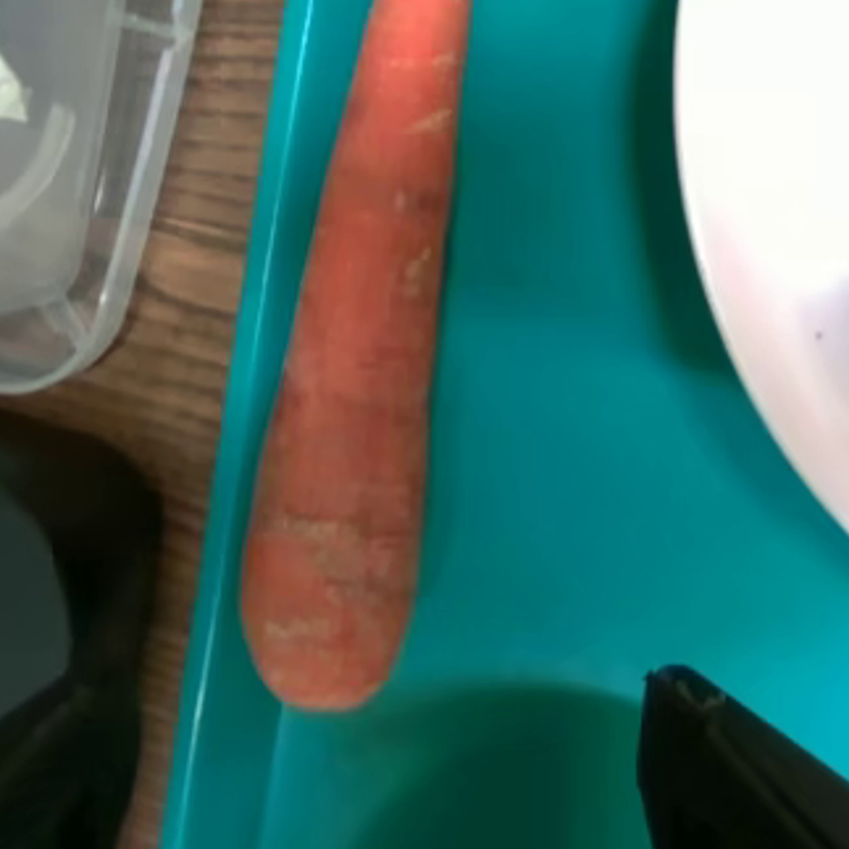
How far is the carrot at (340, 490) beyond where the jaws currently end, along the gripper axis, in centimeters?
The carrot at (340, 490): 4.1 centimeters.
